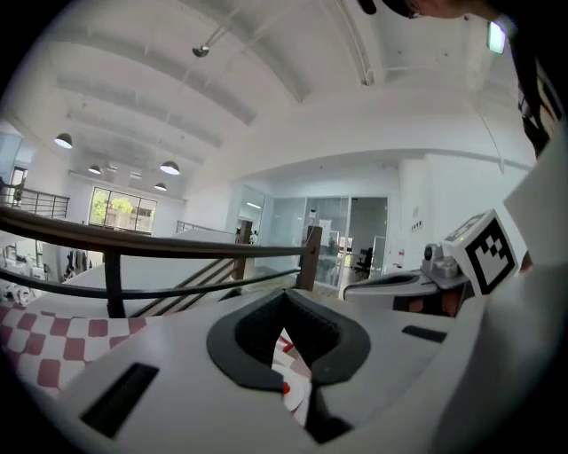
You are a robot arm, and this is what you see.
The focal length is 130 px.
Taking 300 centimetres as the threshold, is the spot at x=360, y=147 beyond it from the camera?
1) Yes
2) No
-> 2) No
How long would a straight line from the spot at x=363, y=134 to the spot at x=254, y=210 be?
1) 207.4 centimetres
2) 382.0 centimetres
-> 2) 382.0 centimetres
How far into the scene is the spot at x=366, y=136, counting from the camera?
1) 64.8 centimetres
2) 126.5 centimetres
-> 2) 126.5 centimetres
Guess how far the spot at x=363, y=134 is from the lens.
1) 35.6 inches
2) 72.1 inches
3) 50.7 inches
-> 3) 50.7 inches
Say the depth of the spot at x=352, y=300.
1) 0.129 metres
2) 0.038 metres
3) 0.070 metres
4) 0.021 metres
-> 1) 0.129 metres
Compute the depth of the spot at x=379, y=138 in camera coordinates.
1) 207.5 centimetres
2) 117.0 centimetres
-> 2) 117.0 centimetres
